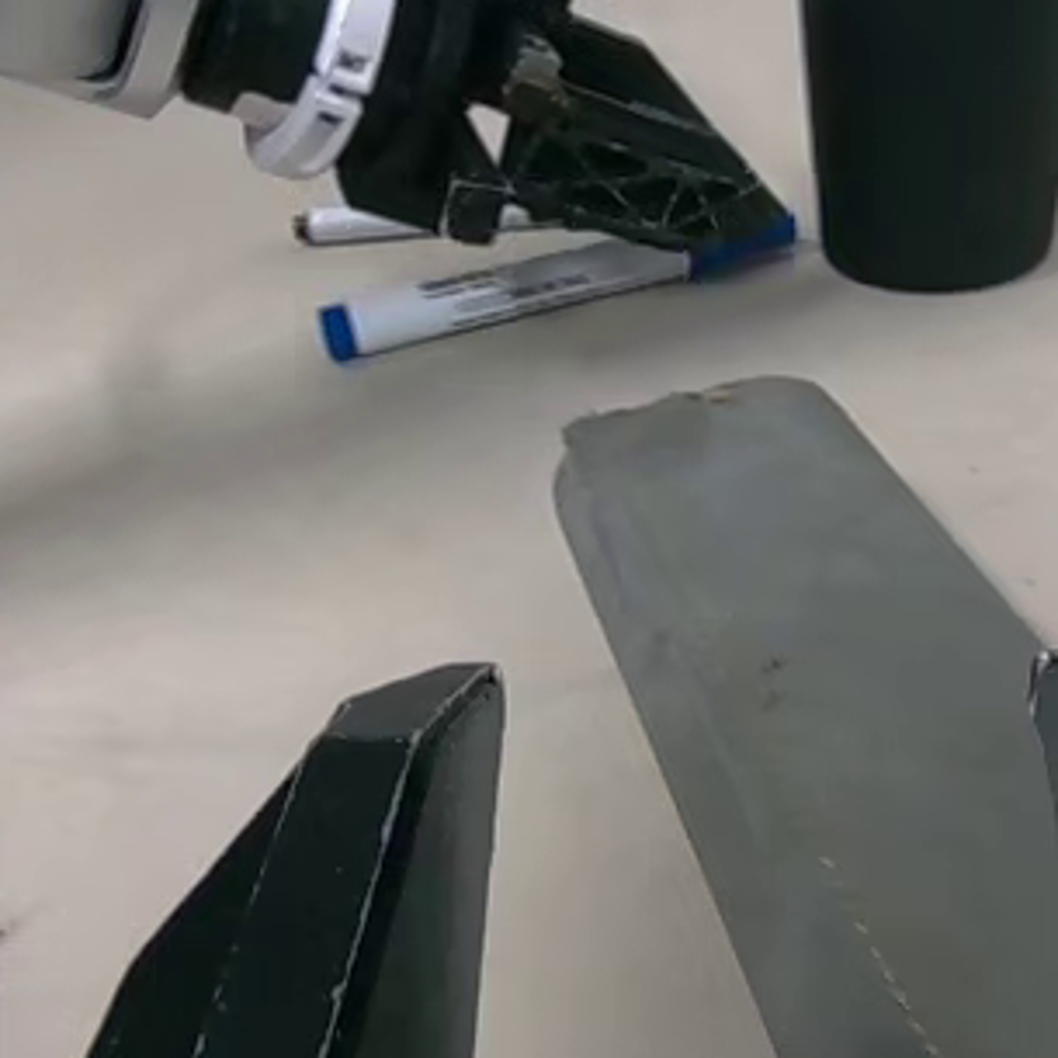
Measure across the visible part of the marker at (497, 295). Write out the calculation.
True span ≈ 12.3 cm
Edges: (325, 336), (794, 225)
Apparent span = √((794 - 325)² + (336 - 225)²) = 482 px
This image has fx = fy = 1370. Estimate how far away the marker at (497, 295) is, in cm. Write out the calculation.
Distance from the camera = focal length · true span / apparent span = 1370 · 12.3 / 482 = 35.0 cm
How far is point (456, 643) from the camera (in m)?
0.253
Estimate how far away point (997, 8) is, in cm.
28.8
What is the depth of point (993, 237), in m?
0.325
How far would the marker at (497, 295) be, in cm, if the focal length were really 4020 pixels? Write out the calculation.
Distance from the camera = focal length · true span / apparent span = 4020 · 12.3 / 482 = 102.6 cm
